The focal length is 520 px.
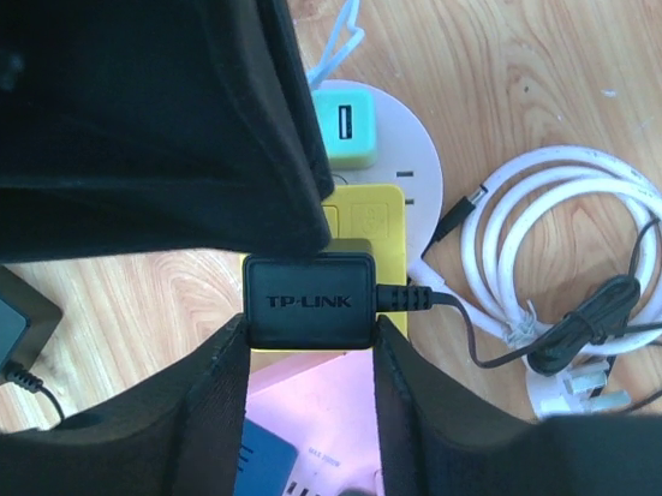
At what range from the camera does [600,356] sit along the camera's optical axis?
256mm

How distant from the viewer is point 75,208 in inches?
3.75

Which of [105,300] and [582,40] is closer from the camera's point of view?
[582,40]

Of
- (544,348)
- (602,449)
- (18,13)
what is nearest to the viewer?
(602,449)

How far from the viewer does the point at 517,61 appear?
257mm

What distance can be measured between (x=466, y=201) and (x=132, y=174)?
19.8cm

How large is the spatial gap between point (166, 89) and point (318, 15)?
8.51 inches

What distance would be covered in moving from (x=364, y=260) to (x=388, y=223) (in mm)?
46

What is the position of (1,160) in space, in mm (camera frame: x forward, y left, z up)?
(69, 44, 12)

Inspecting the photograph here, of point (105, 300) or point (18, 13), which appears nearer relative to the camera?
point (18, 13)

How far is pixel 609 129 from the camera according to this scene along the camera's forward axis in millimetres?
254

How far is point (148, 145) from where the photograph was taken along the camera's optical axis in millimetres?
82

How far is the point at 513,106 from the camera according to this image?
258 millimetres

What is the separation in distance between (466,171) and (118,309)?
0.200 m

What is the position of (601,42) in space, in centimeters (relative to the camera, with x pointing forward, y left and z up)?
(25.2, -13.3, 10.1)

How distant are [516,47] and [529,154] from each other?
0.054 meters

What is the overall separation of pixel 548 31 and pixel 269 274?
0.206m

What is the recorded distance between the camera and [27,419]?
0.956ft

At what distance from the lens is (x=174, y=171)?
3.37 inches

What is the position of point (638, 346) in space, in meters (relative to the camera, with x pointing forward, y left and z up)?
(0.240, -0.145, -0.046)

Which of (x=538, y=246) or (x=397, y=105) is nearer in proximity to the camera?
(x=397, y=105)

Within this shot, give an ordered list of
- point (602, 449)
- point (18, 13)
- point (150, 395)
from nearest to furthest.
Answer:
point (602, 449) < point (18, 13) < point (150, 395)

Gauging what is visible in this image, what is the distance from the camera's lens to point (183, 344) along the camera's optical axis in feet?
0.920
